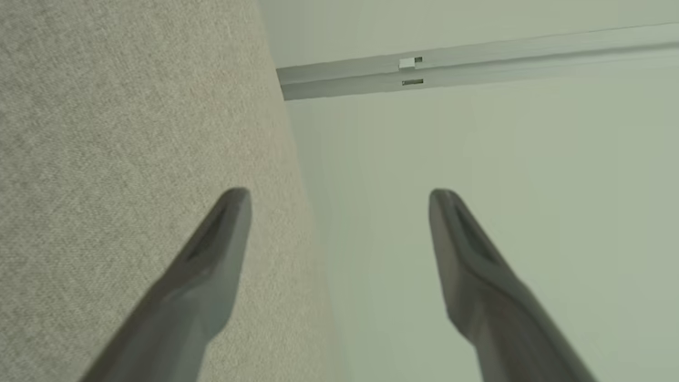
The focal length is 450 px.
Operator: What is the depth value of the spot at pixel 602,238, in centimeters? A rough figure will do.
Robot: Maybe 88 cm.
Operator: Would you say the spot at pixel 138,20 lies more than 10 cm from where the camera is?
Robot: Yes.
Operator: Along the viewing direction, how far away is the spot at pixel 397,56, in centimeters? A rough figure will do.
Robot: I'd say 71 cm.
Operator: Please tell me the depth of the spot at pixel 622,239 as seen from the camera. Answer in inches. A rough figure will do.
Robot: Close to 34 in.
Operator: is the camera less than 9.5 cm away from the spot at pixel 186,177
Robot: No.
